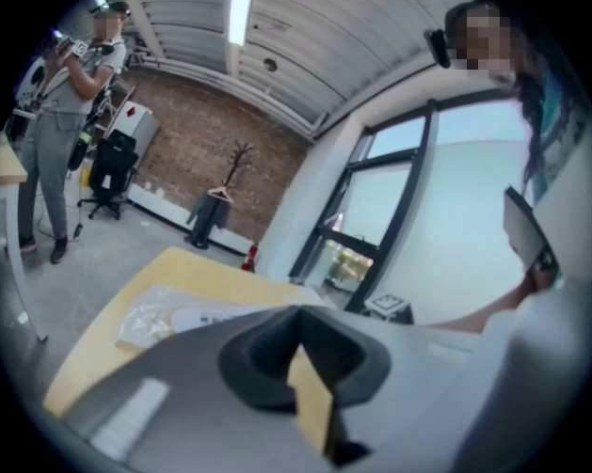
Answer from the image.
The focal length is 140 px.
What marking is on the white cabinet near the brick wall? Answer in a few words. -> A red diamond shape
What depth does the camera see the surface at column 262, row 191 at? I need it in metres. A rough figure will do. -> It's about 2.4 meters away.
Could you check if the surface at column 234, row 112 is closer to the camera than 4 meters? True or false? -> true
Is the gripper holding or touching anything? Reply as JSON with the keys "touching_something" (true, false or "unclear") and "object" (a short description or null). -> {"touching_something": "unclear", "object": "a flat yellowish piece between the dark jaws, which may just be the table showing through"}
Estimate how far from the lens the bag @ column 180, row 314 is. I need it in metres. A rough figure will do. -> Close to 0.2 meters.
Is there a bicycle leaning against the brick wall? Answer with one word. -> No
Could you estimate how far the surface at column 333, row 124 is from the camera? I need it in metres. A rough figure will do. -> Approximately 1.9 meters.
